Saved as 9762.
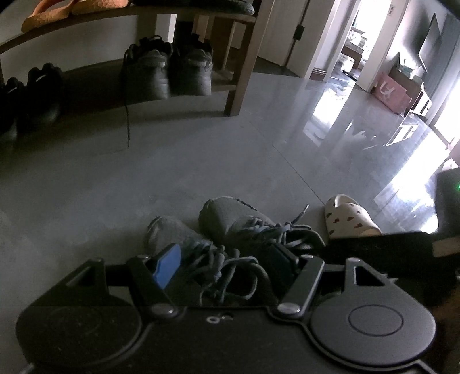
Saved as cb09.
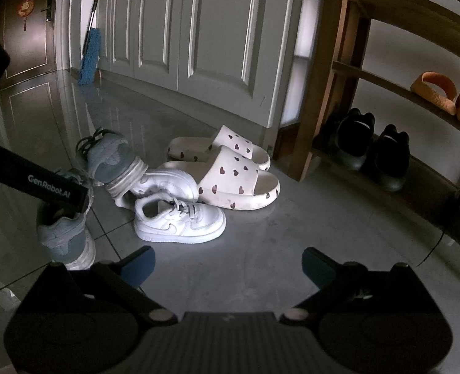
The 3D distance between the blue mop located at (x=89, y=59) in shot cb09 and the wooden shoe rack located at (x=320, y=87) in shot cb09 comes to 1608 mm.
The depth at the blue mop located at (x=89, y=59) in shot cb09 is 1218 mm.
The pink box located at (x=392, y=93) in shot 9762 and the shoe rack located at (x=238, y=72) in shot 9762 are 1917 mm apart.
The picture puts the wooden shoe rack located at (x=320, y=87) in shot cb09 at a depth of 382 mm.
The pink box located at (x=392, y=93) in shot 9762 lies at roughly 1396 mm from the camera.
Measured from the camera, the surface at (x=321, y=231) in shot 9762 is 356 mm away.
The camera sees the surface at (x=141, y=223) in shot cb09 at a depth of 308 mm.
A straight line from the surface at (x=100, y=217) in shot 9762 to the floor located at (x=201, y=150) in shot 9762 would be 237 mm long.
